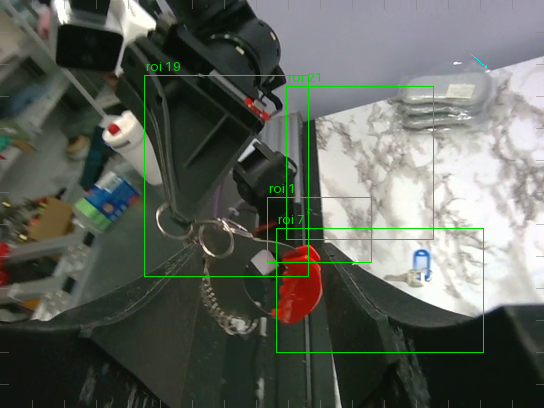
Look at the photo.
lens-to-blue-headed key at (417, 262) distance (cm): 48.4
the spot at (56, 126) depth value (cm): 264.9
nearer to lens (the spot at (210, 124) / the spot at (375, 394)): spot at (375, 394)
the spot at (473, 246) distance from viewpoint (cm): 47.0
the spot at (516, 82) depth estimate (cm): 62.5
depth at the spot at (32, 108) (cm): 217.4
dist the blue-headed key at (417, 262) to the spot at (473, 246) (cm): 7.9
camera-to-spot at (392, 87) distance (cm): 74.6
